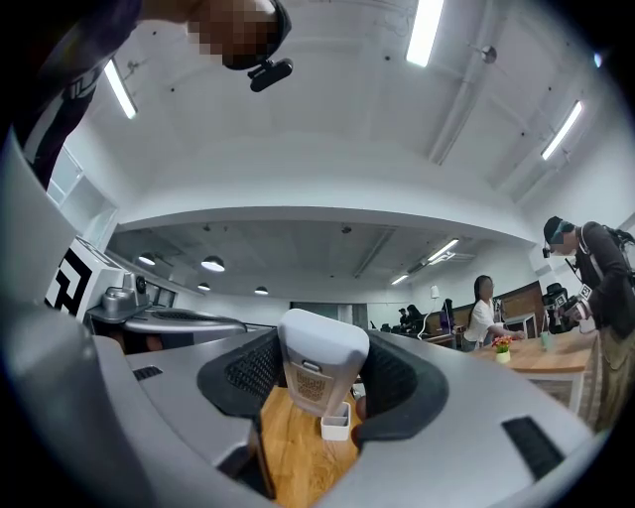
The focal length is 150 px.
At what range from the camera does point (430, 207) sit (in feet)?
5.36

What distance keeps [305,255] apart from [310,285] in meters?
2.19

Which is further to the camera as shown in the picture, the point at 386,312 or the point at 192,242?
the point at 386,312

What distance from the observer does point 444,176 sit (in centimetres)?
200.0

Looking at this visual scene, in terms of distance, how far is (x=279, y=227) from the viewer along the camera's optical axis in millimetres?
4483

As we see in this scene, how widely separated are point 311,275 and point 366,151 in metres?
6.38

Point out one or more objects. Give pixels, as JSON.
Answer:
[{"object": "remote", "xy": [320, 369]}, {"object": "container", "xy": [335, 424]}]

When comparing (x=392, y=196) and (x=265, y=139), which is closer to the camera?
(x=392, y=196)

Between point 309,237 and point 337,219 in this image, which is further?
point 309,237

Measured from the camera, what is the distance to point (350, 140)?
221.0 cm

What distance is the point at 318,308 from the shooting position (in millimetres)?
7762

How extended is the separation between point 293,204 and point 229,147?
203.6 cm

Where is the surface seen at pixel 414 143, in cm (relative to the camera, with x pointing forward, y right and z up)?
(207.1, 169.2, 202.6)

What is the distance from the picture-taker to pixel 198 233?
4.44 meters

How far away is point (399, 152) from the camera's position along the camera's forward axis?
2169 millimetres

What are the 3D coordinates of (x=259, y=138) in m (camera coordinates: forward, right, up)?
(2.211, -1.106, 2.131)

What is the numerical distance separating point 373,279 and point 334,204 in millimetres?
7033

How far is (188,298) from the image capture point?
669.4 cm
